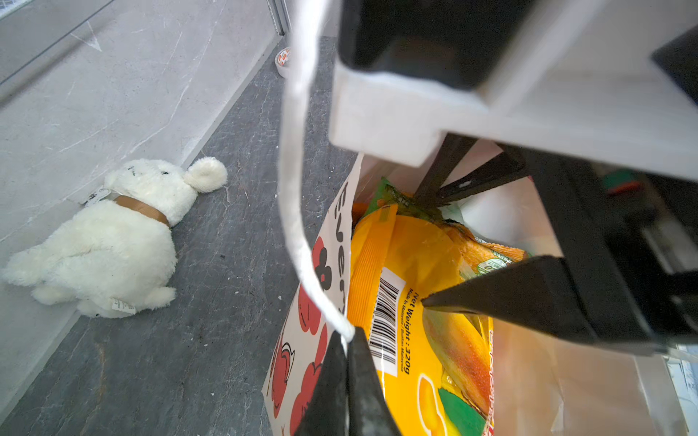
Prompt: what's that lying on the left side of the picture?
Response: it's a fluffy white stuffed animal with a brown band around its neck.

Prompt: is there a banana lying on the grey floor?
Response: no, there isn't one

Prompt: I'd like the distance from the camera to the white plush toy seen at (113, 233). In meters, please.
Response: 0.330 m.

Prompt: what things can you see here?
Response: a plush toy, a printed bag, a yellow packet, a small round item and a gripper

